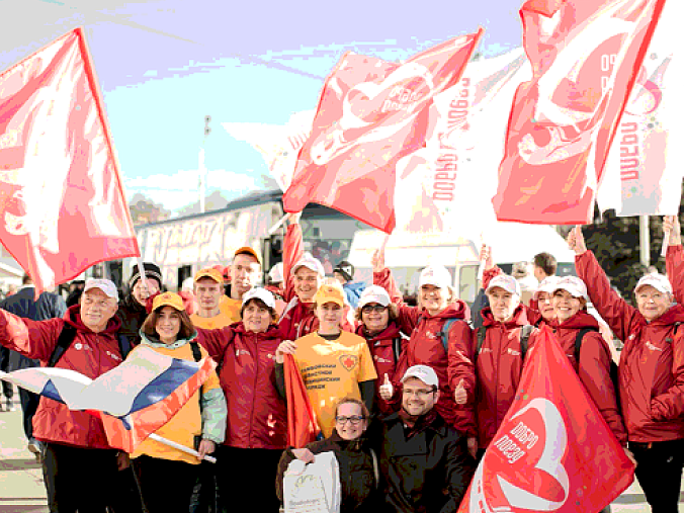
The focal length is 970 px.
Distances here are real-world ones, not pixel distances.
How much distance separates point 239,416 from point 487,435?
1633 millimetres

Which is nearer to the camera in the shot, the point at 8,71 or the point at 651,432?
the point at 651,432

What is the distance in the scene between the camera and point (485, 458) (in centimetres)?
564

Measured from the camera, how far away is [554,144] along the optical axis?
650cm

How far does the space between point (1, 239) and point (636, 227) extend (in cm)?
3575

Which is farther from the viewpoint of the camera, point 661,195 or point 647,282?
point 661,195

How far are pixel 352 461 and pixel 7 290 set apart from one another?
19.2 meters

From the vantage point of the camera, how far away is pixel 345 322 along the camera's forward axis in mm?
6913

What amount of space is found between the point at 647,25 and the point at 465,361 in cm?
253

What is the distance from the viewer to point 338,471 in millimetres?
5942

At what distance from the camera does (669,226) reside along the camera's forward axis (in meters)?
6.33

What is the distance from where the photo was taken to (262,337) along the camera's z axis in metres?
6.57

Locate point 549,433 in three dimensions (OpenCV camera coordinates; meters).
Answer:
(1.21, 1.03, 5.54)

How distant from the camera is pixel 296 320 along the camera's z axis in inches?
283

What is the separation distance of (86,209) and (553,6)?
352cm

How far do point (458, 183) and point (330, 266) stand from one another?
20112 millimetres

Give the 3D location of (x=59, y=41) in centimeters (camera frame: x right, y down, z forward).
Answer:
(-189, -143, 664)

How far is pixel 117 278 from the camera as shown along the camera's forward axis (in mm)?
39407

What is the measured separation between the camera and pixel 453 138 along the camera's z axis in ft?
33.2

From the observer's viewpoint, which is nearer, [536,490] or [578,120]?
[536,490]

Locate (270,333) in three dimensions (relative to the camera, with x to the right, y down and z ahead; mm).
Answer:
(-485, 526, 6604)
